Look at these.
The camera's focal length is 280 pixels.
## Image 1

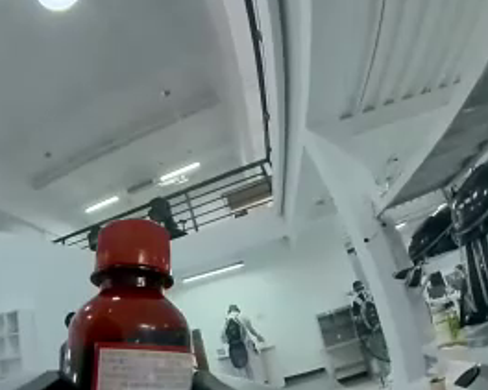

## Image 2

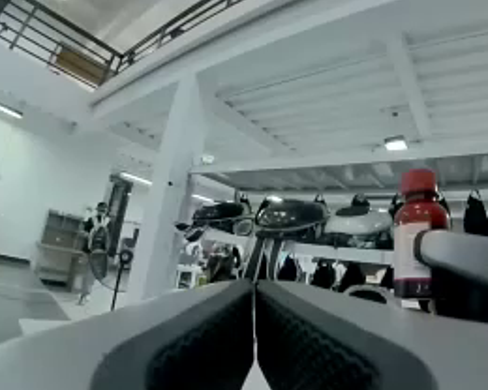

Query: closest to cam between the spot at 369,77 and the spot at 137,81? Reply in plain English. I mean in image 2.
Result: When the spot at 369,77 and the spot at 137,81 are compared by distance to the camera, the closer is the spot at 369,77.
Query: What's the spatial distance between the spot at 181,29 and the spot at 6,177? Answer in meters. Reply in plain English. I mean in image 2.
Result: The straight-line distance between the spot at 181,29 and the spot at 6,177 is 3.63 m.
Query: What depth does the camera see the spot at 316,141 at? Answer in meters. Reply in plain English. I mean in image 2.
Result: The spot at 316,141 lies at roughly 3.59 m from the camera.
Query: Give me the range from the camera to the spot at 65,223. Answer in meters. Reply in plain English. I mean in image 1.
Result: The distance between the lens and the spot at 65,223 is 7.25 m.
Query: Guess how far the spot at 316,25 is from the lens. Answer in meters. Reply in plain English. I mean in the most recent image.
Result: The z-distance from the camera to the spot at 316,25 is 1.41 m.
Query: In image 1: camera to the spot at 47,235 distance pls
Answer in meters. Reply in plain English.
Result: The photo places the spot at 47,235 at a depth of 6.89 m.
